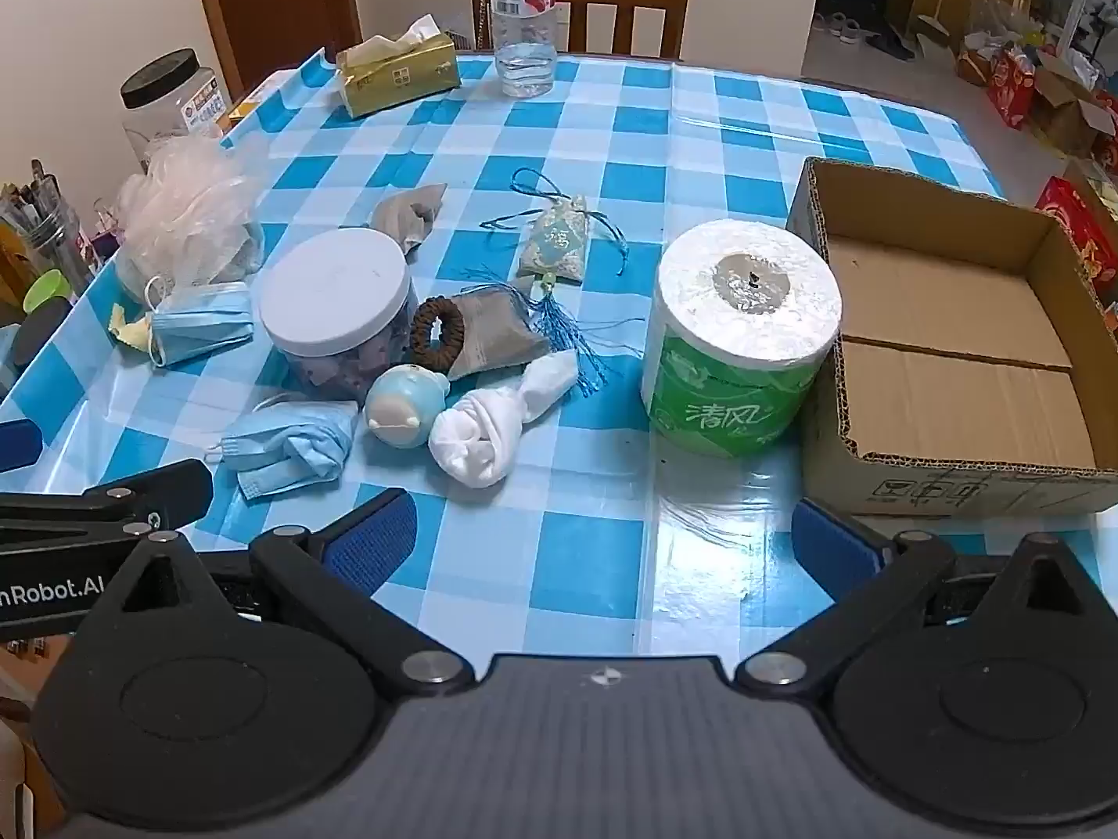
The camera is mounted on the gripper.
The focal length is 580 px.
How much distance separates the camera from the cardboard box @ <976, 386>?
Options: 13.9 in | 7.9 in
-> 13.9 in
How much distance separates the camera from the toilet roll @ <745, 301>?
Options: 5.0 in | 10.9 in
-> 10.9 in
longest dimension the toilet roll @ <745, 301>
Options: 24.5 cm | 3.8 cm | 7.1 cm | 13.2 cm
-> 13.2 cm
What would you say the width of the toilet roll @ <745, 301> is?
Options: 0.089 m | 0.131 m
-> 0.089 m
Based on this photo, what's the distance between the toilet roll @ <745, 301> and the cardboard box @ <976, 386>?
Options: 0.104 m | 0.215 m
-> 0.215 m
